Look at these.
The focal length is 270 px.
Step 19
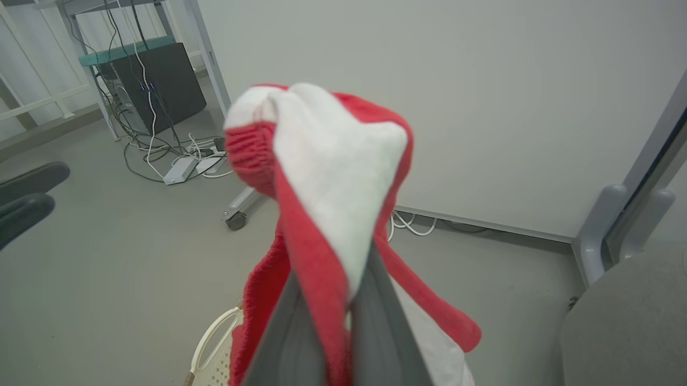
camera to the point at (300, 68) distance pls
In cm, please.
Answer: 62.4 centimetres
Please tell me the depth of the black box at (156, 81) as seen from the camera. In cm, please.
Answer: 150.3 centimetres
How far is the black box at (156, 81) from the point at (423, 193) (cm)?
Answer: 166.4 centimetres
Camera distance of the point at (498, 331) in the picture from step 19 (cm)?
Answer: 53.3 centimetres
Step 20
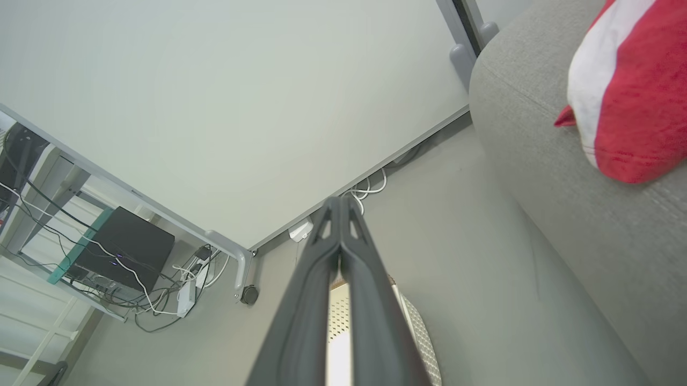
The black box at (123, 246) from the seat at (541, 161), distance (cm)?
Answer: 210.5 centimetres
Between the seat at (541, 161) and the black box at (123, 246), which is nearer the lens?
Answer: the seat
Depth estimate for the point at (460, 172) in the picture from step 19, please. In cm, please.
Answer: 61.8 centimetres
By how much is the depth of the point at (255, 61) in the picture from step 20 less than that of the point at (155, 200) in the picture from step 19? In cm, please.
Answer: 44.8 centimetres
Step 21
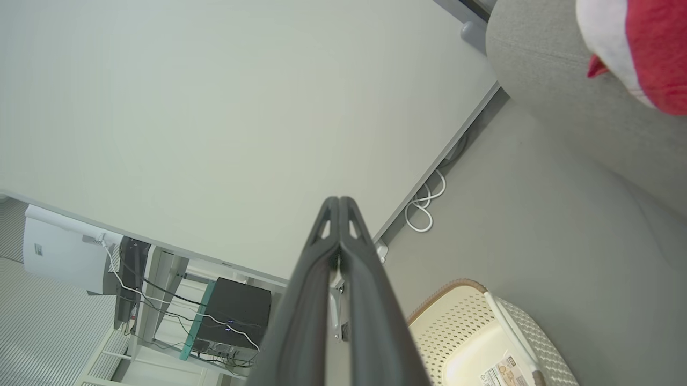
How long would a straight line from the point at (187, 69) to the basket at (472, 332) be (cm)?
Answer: 82.9 centimetres
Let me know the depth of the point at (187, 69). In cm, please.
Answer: 58.2 centimetres
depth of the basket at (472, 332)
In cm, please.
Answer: 51.6 centimetres
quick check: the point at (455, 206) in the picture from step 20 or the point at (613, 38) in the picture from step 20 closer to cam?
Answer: the point at (613, 38) in the picture from step 20
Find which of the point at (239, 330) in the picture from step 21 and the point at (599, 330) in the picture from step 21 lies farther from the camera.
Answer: the point at (239, 330) in the picture from step 21
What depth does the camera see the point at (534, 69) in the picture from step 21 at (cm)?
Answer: 26.4 centimetres
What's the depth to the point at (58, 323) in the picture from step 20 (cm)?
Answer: 184.5 centimetres
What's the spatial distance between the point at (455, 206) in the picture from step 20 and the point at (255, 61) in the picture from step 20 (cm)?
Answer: 58.6 centimetres
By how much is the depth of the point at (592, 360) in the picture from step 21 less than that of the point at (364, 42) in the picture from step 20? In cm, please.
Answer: 23.0 centimetres
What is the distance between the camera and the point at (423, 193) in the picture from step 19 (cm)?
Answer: 69.6 centimetres
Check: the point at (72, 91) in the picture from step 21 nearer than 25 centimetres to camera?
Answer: no
